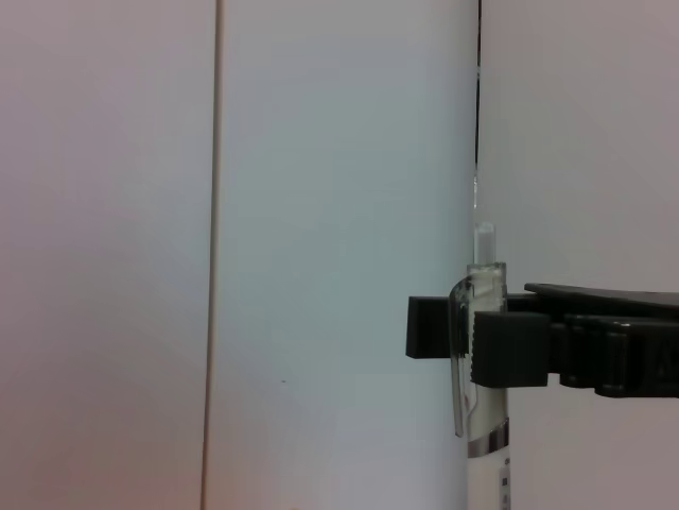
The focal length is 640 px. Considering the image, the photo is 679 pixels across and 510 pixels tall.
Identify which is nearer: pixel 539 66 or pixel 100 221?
pixel 100 221

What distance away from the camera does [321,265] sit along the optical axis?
53.7cm

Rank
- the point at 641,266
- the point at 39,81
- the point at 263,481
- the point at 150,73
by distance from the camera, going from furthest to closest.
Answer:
1. the point at 641,266
2. the point at 263,481
3. the point at 150,73
4. the point at 39,81

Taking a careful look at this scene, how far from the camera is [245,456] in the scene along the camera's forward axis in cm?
47.4

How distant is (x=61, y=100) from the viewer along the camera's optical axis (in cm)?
36.1

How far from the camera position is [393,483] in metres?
0.625

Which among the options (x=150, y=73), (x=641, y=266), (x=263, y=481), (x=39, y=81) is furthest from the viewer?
(x=641, y=266)

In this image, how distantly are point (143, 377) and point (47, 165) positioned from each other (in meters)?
0.140

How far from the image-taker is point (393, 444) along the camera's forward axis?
2.047 feet

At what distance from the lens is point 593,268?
66.7 centimetres

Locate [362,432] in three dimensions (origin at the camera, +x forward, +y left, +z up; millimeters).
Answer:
(585, -27, -159)

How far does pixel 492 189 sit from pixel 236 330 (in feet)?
1.274

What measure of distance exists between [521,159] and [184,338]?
0.444 metres

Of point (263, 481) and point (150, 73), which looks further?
point (263, 481)

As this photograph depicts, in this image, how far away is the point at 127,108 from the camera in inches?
15.47

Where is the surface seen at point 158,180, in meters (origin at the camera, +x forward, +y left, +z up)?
(0.410, 0.110, 0.049)

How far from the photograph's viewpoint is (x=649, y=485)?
63.5cm

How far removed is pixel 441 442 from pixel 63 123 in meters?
0.508

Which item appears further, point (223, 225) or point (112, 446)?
point (223, 225)

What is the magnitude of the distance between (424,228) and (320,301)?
0.574ft

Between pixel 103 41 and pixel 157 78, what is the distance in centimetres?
3.9

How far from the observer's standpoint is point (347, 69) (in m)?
0.555

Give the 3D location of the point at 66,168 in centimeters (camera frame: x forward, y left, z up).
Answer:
(36.4, 14.9, 5.0)
